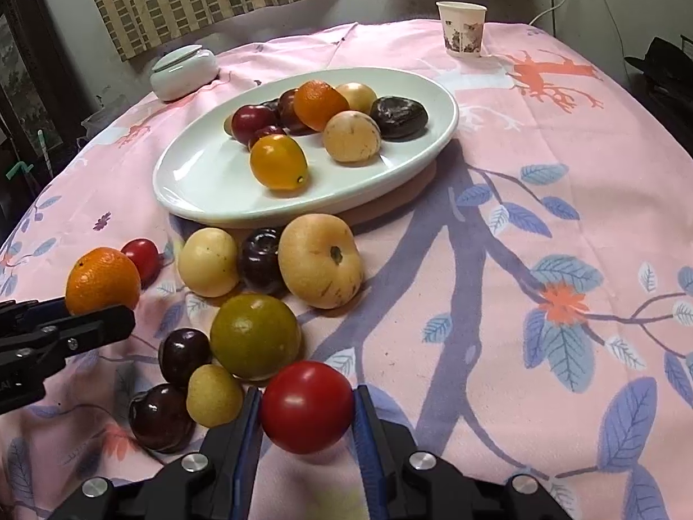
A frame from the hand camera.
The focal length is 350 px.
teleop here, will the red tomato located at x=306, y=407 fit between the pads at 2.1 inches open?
Yes

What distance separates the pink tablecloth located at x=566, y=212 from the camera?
The camera is 17 centimetres from the pink tablecloth located at x=566, y=212.

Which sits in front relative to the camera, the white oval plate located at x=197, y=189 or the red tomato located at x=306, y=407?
Going with the red tomato.

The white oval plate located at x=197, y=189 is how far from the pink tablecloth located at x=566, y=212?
Best guess: 28 centimetres.

